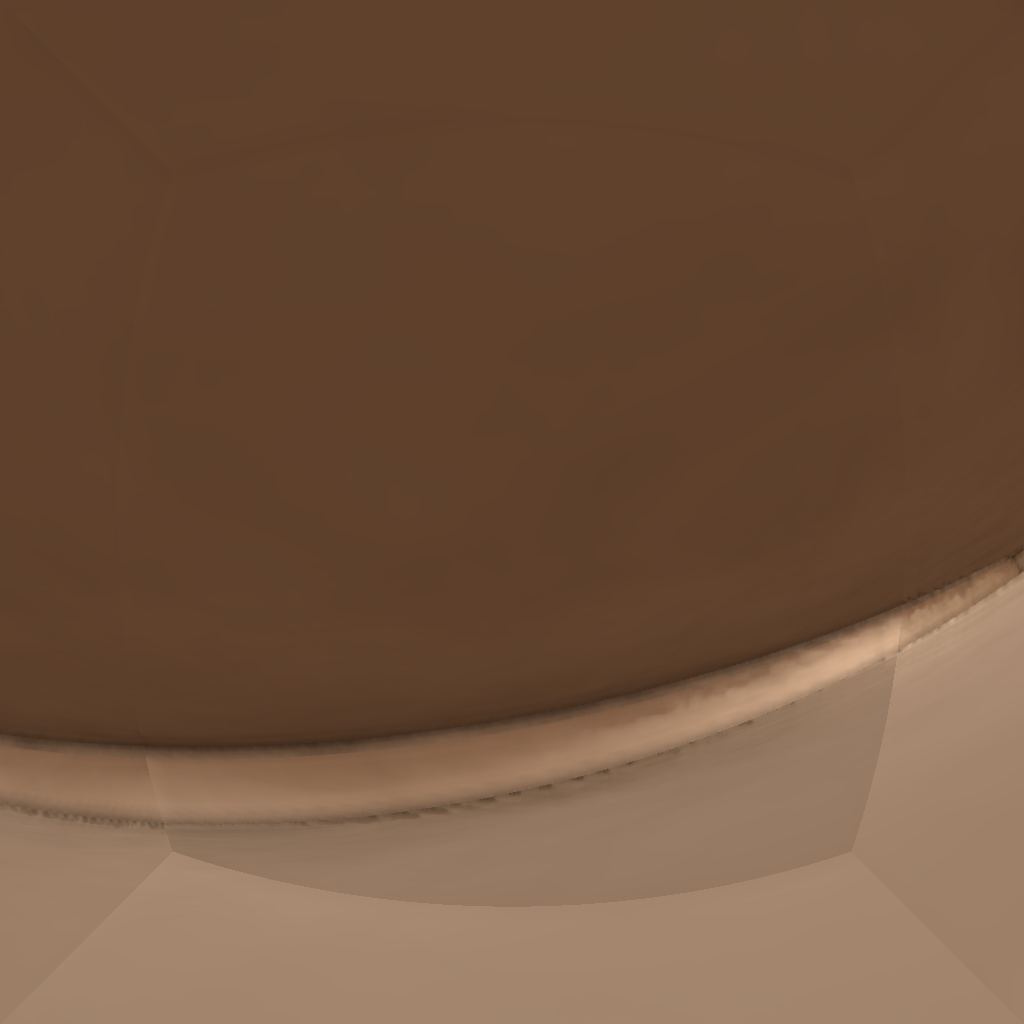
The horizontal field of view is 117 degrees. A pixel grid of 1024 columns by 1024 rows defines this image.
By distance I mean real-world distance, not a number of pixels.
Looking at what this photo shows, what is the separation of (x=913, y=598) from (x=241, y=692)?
8.155ft

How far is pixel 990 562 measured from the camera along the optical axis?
2148 millimetres

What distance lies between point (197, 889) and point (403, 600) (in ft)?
0.877

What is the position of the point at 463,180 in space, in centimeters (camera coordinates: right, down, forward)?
(-1.4, -9.8, 12.6)

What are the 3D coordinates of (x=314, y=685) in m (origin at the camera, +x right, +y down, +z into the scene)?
(-0.239, 0.210, 0.553)

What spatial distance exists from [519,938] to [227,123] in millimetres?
199

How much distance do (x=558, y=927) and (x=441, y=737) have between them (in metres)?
1.111

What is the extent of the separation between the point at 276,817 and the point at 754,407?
1146mm

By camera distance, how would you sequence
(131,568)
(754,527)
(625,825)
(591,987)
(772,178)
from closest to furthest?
(591,987), (772,178), (625,825), (131,568), (754,527)

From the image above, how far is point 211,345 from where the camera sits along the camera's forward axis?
151mm

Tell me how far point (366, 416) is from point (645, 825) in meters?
0.202

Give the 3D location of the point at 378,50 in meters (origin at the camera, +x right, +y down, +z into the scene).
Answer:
(-0.034, -0.117, 0.086)

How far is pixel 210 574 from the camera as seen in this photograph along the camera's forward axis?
0.283 m

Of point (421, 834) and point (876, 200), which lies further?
point (421, 834)

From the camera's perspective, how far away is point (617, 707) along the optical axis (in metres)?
1.227

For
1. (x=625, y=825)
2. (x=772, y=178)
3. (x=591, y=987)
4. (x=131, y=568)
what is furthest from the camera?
(x=131, y=568)

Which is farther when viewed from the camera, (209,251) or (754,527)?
(754,527)

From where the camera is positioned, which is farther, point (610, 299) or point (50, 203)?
point (610, 299)

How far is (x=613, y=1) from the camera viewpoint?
81 millimetres

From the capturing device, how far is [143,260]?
0.374 ft

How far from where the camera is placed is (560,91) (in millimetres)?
105

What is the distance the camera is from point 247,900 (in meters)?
0.113

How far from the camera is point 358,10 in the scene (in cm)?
7.4
